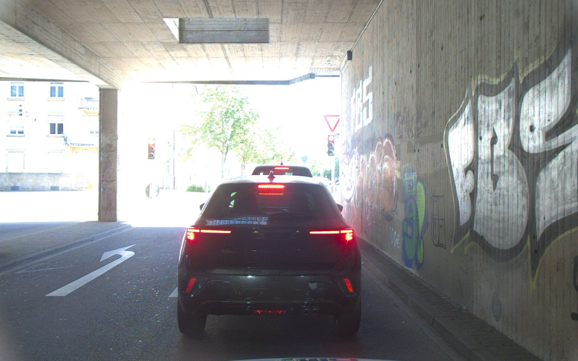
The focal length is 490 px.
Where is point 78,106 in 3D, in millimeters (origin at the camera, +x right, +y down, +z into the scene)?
(-20751, -6592, 46914)

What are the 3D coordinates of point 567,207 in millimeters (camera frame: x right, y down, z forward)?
(2098, 219, 3720)

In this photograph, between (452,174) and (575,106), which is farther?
(452,174)

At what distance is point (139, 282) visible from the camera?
715 centimetres

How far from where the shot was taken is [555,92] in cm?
386

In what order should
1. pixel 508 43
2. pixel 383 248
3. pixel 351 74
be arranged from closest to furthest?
pixel 508 43 → pixel 383 248 → pixel 351 74

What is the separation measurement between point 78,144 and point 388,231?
44.0 m

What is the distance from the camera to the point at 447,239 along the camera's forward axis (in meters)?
6.24

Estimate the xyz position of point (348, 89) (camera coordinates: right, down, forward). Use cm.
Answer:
(162, -247, 1432)

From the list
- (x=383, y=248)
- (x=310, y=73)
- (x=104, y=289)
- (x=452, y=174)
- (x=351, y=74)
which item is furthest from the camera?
(x=310, y=73)

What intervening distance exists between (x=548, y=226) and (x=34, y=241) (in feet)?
33.2

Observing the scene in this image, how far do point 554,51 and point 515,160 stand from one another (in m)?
0.99

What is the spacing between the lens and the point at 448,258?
6102mm

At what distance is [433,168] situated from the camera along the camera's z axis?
22.2 feet

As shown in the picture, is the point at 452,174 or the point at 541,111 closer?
the point at 541,111

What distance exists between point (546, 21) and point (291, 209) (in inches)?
103

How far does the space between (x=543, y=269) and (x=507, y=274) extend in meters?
0.70

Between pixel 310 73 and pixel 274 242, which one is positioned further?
pixel 310 73

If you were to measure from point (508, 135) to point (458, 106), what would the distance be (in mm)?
1332

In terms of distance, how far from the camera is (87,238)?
37.1ft

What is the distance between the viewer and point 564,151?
12.1 feet

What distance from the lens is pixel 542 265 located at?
4.03 metres

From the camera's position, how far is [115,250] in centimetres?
1000
